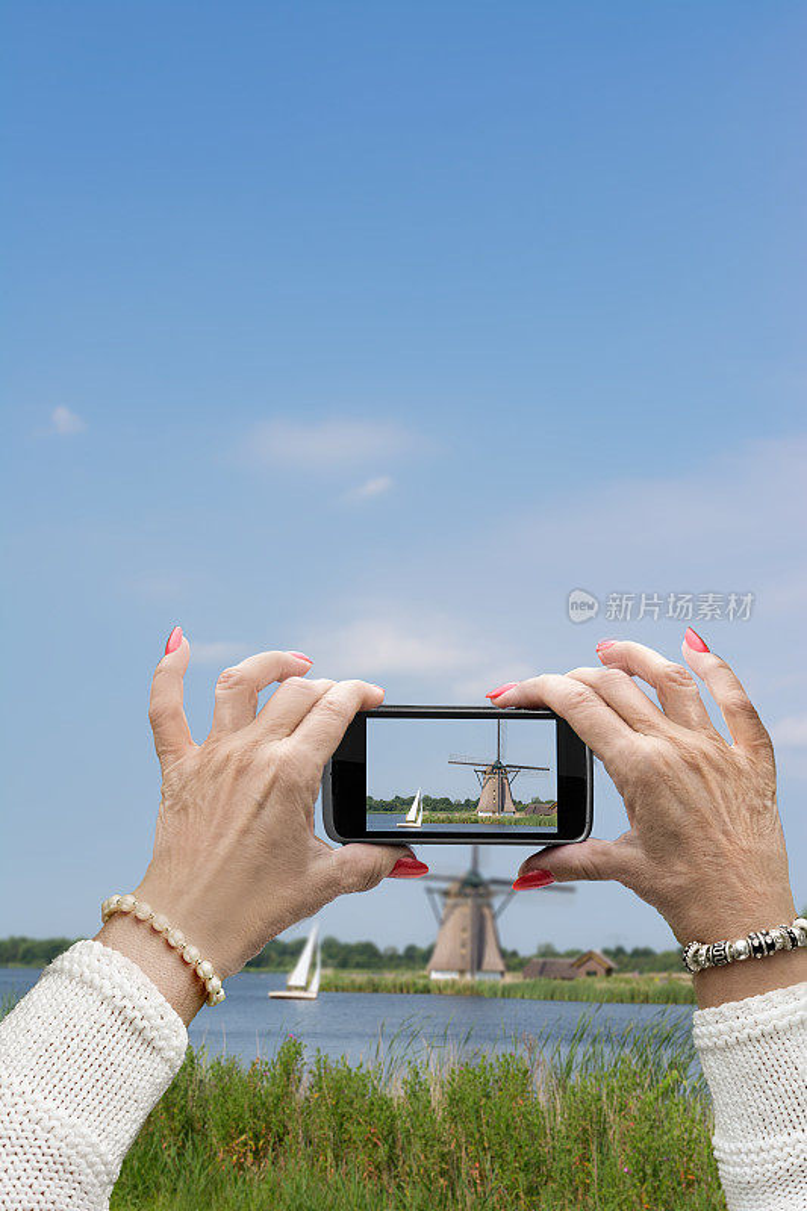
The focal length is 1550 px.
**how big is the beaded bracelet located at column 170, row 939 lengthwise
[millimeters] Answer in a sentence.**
The longest side of the beaded bracelet located at column 170, row 939 is approximately 61 mm.

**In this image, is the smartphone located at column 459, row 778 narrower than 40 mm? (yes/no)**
No.

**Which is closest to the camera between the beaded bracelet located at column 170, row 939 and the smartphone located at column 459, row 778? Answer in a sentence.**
Of the beaded bracelet located at column 170, row 939 and the smartphone located at column 459, row 778, the lower depth value goes to the beaded bracelet.

